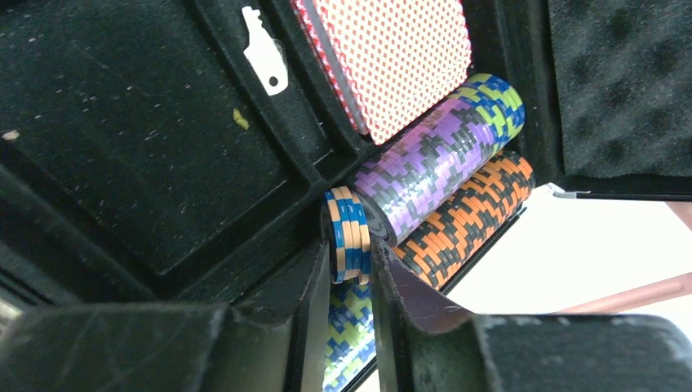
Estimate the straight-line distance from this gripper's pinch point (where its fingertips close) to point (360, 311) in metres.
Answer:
0.025

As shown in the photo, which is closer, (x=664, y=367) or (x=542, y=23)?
(x=664, y=367)

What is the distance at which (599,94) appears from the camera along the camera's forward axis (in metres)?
0.183

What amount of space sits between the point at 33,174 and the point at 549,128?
0.764ft

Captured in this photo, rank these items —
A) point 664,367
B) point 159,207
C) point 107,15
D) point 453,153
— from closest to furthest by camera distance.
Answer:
point 664,367 < point 107,15 < point 159,207 < point 453,153

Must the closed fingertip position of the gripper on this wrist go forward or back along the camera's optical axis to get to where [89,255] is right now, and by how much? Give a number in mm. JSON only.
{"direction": "back", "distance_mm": 42}

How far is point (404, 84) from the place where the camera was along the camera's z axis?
0.497 feet

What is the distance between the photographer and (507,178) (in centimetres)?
18.8

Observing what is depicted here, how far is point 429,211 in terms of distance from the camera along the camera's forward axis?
157 mm

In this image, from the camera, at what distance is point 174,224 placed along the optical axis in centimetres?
13.5

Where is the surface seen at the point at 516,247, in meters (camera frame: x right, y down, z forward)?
(0.130, 0.036, 0.279)

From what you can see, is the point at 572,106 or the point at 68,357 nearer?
the point at 68,357

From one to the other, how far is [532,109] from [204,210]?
169 mm

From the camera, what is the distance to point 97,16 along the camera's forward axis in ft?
0.345

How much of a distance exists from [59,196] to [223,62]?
67 mm

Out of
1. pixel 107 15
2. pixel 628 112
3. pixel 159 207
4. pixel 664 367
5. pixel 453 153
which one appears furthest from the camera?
pixel 628 112

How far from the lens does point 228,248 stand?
0.136 metres

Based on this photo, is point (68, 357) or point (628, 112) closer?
point (68, 357)

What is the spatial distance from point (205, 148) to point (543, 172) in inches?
7.33

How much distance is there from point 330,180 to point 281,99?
0.126 feet

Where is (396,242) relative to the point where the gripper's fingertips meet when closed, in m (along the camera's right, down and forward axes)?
(0.020, -0.008, 0.003)

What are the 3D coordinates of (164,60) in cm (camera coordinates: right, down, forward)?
(-6.3, -4.7, 11.8)

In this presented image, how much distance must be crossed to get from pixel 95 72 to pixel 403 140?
114 millimetres

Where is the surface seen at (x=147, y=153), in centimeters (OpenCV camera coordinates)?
(-7.2, -1.7, 12.3)

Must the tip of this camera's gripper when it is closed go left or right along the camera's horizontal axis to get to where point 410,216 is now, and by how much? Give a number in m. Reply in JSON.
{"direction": "right", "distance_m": 0.026}

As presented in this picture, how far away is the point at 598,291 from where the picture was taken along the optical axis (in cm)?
23.1

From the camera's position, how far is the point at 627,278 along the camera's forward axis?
21.8 centimetres
